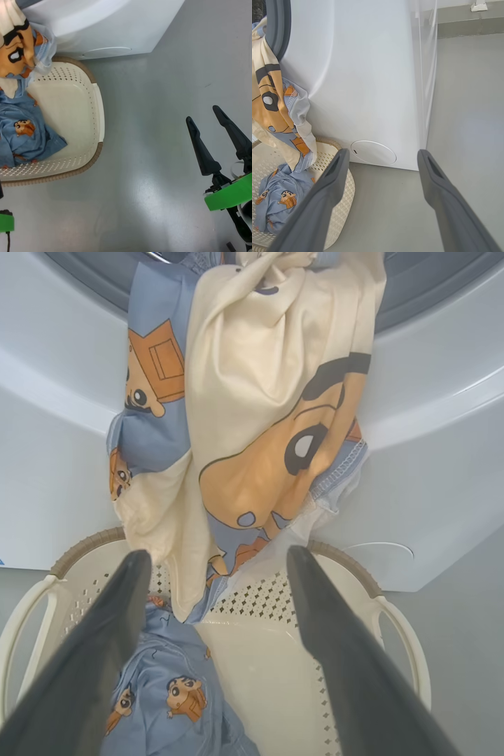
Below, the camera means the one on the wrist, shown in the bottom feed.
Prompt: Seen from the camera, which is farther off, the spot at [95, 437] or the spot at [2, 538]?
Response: the spot at [2, 538]

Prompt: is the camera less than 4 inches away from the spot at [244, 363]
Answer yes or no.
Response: no

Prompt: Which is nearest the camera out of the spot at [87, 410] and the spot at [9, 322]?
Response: the spot at [9, 322]

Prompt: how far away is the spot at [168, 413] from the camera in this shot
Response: 7.7 inches

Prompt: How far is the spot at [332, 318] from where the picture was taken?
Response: 7.3 inches

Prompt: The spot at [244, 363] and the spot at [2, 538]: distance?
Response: 11.8 inches

